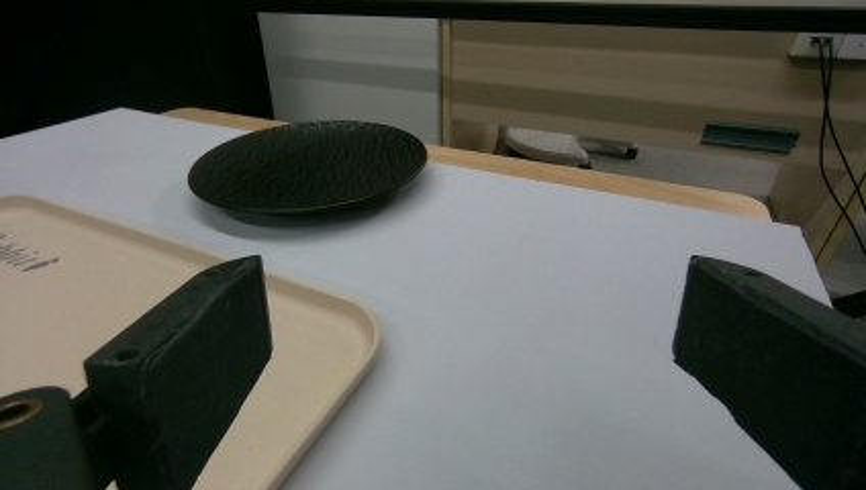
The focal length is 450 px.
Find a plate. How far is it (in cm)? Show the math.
Pixel: (319, 166)
Edges: (188, 177), (426, 157)
Size in the image = sqrt((426 - 188)**2 + (177 - 157)**2) = 239 px
True size ~ 20.1 cm
Distance = focal length * true size / size in the image = 450 * 20.1 / 239 = 37.8 cm
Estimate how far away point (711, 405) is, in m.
0.20
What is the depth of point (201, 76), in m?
1.26
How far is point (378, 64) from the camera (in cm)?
151.6
